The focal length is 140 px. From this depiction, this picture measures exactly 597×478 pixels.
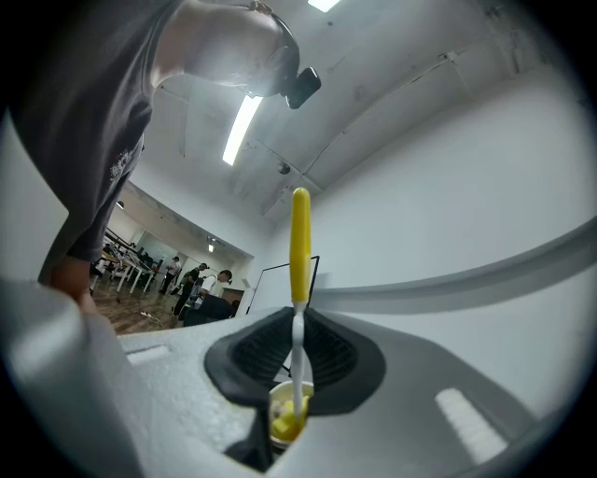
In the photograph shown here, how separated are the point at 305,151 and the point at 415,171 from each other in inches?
65.01

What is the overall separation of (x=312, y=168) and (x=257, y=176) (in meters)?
1.231

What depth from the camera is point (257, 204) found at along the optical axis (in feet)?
11.525

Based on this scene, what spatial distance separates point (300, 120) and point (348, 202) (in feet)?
4.538

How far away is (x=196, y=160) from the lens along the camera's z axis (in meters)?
2.751

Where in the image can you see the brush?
[299, 244]

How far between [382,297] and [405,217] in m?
0.623

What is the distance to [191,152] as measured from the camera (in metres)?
2.591

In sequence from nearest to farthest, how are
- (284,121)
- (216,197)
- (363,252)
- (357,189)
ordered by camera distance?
(363,252) < (357,189) < (284,121) < (216,197)

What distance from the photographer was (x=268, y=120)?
175.3cm

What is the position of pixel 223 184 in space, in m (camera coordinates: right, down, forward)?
(-1.915, -1.366, 3.189)

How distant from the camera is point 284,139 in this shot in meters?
1.971

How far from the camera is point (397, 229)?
915mm

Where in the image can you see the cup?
(275, 393)

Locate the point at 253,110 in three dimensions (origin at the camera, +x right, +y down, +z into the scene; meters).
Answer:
(-0.533, -1.484, 1.262)

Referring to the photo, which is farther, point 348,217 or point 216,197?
point 216,197

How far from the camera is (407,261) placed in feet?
2.475

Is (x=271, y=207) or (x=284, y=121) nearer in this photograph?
(x=284, y=121)

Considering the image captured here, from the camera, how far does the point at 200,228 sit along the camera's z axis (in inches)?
107.19
